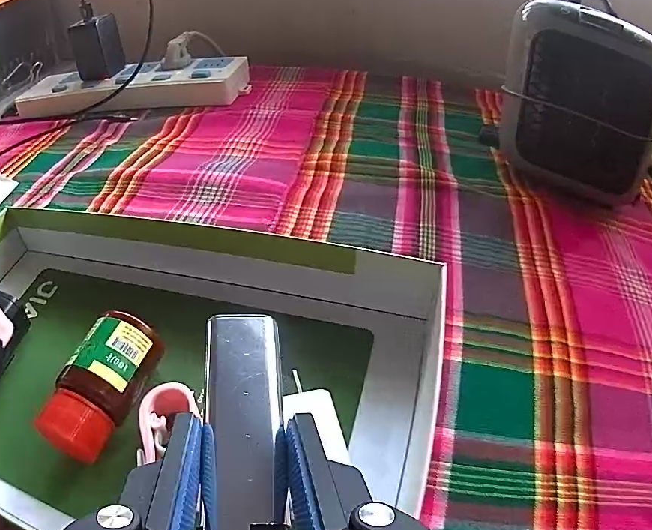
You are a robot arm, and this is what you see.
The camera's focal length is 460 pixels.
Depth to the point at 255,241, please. 0.204 m
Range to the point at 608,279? 0.245 m
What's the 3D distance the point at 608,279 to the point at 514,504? 0.161 m
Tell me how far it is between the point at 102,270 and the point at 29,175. 0.170 m
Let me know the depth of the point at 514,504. 0.150 m
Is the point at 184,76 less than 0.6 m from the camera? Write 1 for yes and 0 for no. 1
